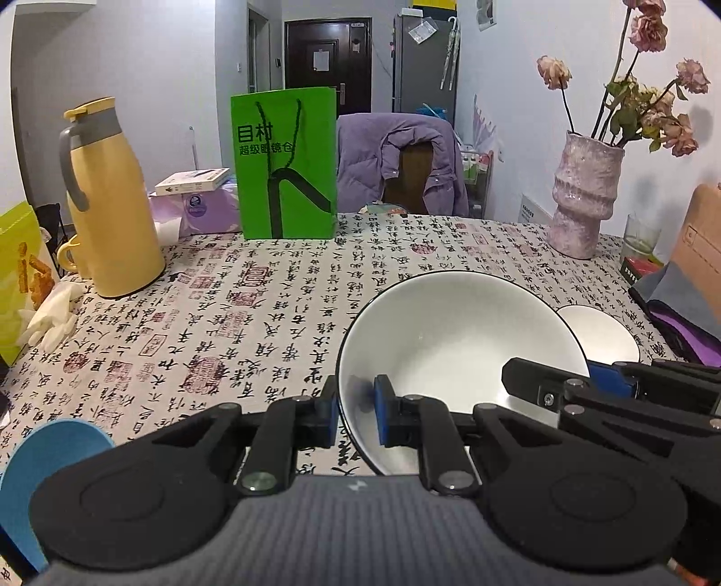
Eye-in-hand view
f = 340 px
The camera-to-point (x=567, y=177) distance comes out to 519 millimeters.
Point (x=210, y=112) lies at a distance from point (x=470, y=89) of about 2102 millimeters.
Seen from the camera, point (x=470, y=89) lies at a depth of 2172 millimeters.
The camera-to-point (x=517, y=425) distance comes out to 78 millimeters.
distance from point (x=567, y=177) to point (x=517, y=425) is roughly 623 millimeters
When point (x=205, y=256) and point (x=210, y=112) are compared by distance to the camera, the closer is point (x=205, y=256).
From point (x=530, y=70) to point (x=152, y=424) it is 1924 millimeters.
